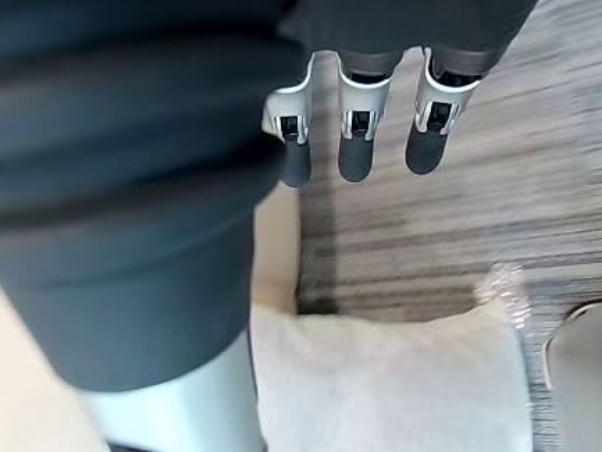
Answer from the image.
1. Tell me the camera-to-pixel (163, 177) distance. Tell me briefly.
The estimated depth of pixel (163, 177) from the camera is 2.1 inches.
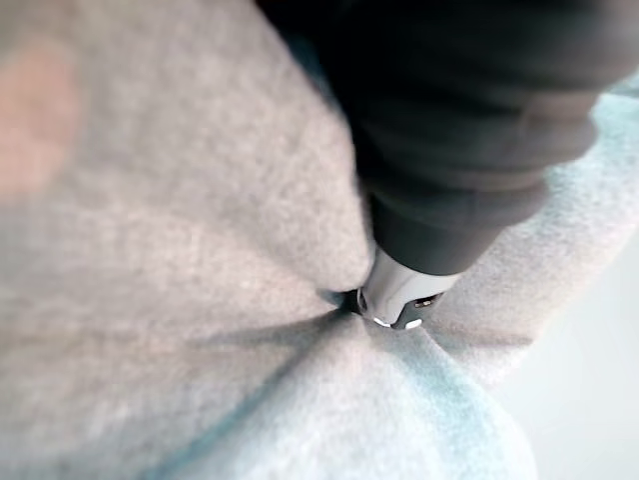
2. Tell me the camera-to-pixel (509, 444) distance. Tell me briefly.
The estimated depth of pixel (509, 444) from the camera is 3.2 inches.
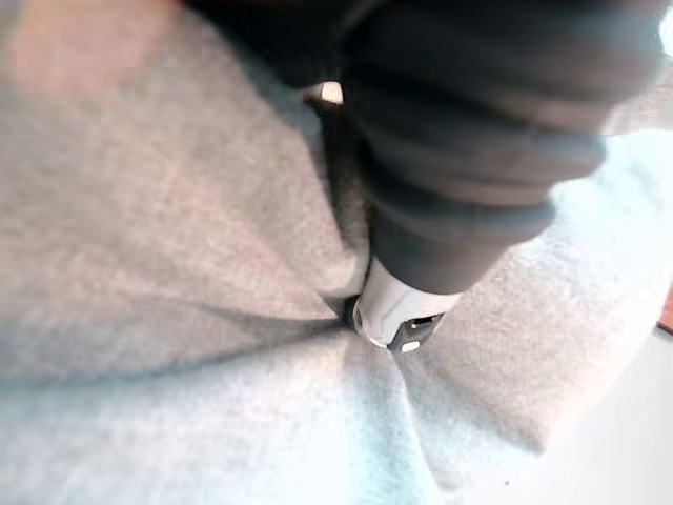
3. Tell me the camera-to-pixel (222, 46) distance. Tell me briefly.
The estimated depth of pixel (222, 46) from the camera is 2.4 inches.
